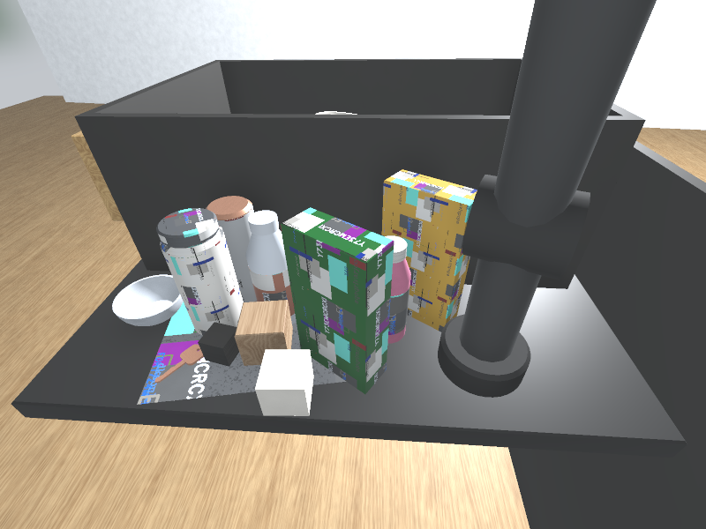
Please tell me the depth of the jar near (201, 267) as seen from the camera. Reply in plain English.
Maybe 361 mm.
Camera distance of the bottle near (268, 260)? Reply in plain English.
It's 376 mm away.
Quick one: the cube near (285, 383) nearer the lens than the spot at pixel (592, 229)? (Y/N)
Y
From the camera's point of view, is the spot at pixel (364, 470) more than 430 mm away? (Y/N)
Y
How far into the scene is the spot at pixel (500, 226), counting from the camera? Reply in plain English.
I'd say 261 mm.
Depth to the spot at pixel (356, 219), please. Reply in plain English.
It's about 448 mm away.
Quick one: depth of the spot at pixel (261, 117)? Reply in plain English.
Roughly 382 mm.
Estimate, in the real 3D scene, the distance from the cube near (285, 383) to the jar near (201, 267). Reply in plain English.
Around 144 mm.
